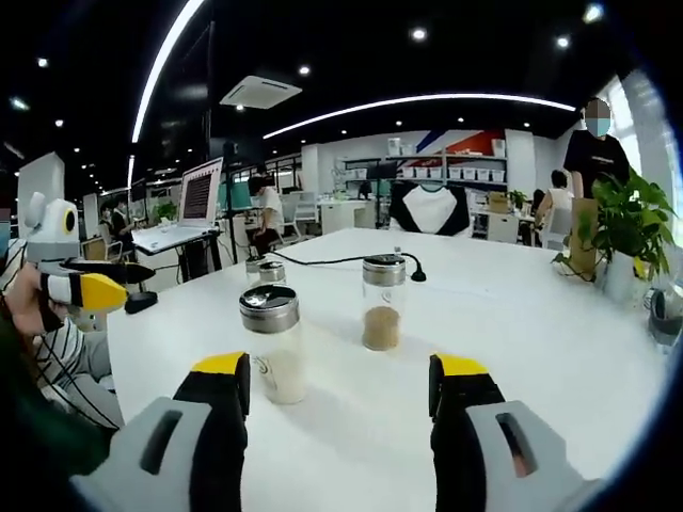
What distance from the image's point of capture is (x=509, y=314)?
31.8cm

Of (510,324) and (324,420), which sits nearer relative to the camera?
(324,420)

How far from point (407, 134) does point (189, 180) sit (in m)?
5.43

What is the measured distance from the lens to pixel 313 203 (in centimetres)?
358.8

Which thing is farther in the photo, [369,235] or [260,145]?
[260,145]

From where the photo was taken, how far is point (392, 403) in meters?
0.19

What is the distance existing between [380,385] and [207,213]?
2.374ft

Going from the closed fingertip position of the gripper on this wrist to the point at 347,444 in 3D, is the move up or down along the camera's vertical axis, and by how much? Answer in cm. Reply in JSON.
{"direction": "down", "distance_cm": 11.5}

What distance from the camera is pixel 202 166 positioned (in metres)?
0.69

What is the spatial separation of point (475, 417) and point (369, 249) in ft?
2.47

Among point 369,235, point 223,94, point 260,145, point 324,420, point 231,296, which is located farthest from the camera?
point 223,94

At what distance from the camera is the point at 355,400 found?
0.20 metres

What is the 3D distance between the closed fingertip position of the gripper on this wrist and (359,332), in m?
0.21

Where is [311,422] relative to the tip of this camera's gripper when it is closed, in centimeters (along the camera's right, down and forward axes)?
(-4.0, 10.9, 4.7)

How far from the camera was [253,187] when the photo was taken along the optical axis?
207.9cm

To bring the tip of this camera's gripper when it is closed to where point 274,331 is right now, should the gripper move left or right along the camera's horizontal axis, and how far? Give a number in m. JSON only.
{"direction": "left", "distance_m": 0.063}

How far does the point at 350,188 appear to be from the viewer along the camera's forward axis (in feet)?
19.55

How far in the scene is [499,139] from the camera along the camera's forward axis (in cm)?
346.6

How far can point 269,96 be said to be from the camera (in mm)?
2579

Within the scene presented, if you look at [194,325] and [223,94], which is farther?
[223,94]

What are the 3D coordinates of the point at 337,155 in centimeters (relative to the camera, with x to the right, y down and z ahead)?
(-6.1, -287.6, 600.6)

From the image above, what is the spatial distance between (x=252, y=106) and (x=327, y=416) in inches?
153.82

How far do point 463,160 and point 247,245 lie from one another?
456.9 centimetres

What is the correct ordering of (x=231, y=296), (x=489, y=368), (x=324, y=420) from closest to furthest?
1. (x=324, y=420)
2. (x=489, y=368)
3. (x=231, y=296)

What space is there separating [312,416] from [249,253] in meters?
2.28

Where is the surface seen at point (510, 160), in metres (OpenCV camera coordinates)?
(3.522, -1.960, 3.336)

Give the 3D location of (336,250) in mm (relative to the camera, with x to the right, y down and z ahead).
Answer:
(-11, -19, 797)
